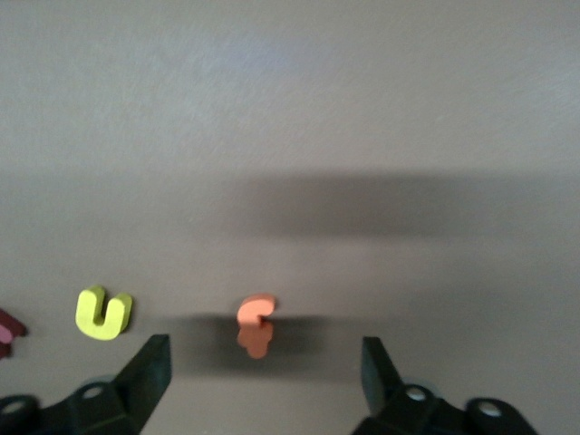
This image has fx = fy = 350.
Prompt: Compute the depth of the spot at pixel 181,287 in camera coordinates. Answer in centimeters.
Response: 17.5 centimeters

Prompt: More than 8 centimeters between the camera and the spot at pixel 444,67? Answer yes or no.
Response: yes

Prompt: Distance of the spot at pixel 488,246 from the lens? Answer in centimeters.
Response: 16.5 centimeters

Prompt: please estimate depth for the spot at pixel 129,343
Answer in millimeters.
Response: 182 millimeters

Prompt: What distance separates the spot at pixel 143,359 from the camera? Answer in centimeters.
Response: 12.8 centimeters

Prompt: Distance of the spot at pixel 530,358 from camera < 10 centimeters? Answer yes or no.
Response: no

